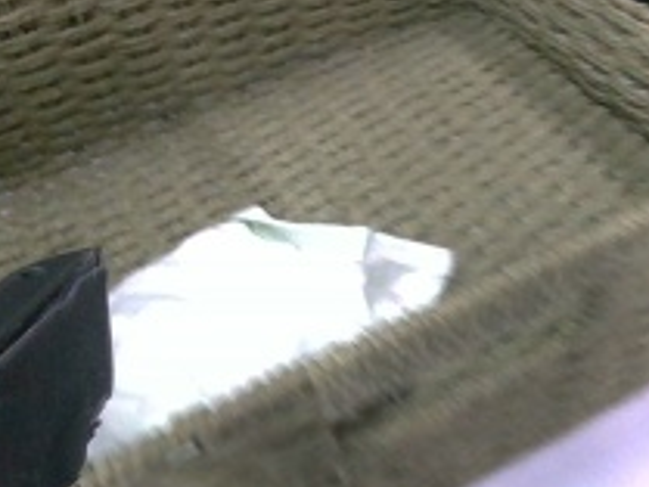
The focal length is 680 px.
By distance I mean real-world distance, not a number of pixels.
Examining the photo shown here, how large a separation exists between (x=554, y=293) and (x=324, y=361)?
0.064 metres

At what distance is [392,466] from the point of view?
202 mm

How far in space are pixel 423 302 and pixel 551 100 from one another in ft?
0.532

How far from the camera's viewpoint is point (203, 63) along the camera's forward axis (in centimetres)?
37.6

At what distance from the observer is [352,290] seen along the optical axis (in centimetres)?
27.7

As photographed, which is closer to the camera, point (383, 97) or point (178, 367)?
point (178, 367)

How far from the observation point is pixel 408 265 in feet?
0.927

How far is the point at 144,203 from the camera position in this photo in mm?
354

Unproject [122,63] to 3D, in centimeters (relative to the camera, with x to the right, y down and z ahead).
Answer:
(-10.6, -9.5, 35.4)

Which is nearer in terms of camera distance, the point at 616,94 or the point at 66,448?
the point at 66,448

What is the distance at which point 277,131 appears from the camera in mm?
381

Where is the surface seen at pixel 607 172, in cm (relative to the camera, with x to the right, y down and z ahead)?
(14.0, -3.5, 33.5)

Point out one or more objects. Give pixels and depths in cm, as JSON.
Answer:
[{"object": "cloth", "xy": [265, 286], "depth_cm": 28.1}]

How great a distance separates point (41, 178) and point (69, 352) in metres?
0.328

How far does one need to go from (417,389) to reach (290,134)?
0.230 meters

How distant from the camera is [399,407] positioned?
177 millimetres

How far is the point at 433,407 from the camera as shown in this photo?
188mm

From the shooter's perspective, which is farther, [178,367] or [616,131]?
[616,131]
